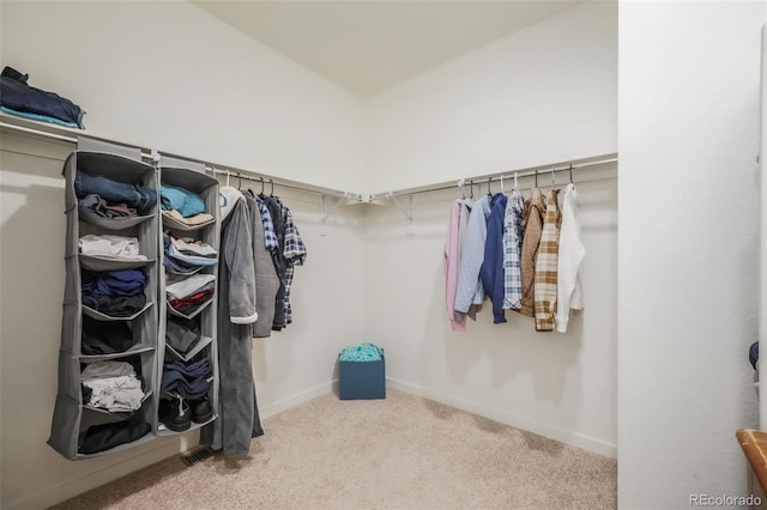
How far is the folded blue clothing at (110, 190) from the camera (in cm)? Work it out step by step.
Opposite edges: (74, 181), (156, 203)
Actual size ≈ 35.5 cm
Size in the image = sqrt((156 - 74)^2 + (203 - 181)^2) = 85 px
Focal length ≈ 320 px
Distance from the camera = focal length * actual size / size in the image = 320 * 35.5 / 85 = 133.6 cm
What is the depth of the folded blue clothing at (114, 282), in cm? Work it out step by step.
Opposite edges: (81, 284), (147, 282)
Actual size ≈ 27.4 cm
Size in the image = sqrt((147 - 81)^2 + (284 - 282)^2) = 66 px
Distance from the camera = focal length * actual size / size in the image = 320 * 27.4 / 66 = 132.8 cm
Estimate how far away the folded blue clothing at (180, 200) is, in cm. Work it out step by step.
Opposite edges: (160, 192), (205, 210)
Actual size ≈ 23.7 cm
Size in the image = sqrt((205 - 160)^2 + (210 - 192)^2) = 48 px
Distance from the camera = focal length * actual size / size in the image = 320 * 23.7 / 48 = 158.0 cm
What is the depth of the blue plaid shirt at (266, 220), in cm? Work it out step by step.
Opposite edges: (258, 196), (272, 253)
Actual size ≈ 34.7 cm
Size in the image = sqrt((272 - 258)^2 + (253 - 196)^2) = 59 px
Distance from the camera = focal length * actual size / size in the image = 320 * 34.7 / 59 = 188.2 cm
